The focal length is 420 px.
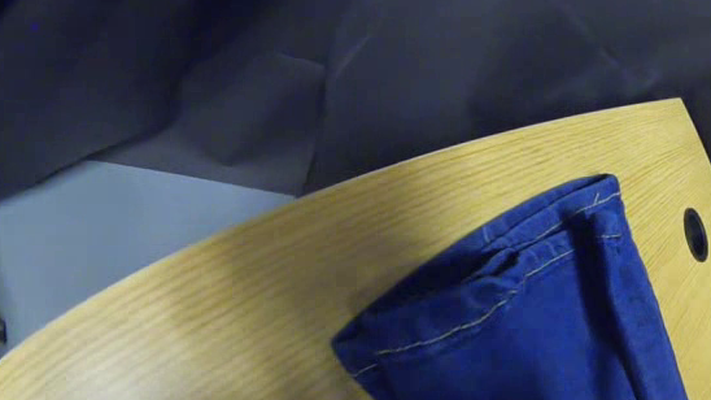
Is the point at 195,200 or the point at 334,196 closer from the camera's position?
the point at 334,196

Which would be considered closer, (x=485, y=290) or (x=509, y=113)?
(x=485, y=290)

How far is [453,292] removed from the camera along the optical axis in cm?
16.0

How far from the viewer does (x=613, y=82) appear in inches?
18.82

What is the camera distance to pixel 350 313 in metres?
0.154

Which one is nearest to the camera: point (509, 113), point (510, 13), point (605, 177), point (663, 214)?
point (605, 177)

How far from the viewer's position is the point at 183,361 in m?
0.123

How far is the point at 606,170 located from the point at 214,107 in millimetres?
739

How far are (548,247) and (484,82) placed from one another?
45.2cm

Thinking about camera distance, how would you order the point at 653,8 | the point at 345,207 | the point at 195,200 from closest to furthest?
the point at 345,207 → the point at 653,8 → the point at 195,200

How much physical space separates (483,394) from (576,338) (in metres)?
0.073

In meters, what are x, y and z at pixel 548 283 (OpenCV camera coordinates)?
(0.097, 0.047, 0.189)

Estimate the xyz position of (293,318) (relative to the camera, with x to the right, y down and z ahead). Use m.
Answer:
(-0.024, 0.046, 0.145)

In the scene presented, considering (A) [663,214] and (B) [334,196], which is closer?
(B) [334,196]

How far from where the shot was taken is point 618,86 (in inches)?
18.84

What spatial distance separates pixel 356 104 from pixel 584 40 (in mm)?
377

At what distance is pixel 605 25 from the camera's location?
0.427 metres

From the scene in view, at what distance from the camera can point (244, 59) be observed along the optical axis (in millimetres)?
688

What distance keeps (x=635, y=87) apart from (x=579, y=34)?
11.8 cm

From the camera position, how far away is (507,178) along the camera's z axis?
219 millimetres

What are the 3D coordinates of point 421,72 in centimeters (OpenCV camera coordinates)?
(8.3, -22.3, 61.1)

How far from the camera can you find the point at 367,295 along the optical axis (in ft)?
0.525

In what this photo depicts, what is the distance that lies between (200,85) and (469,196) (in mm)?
703
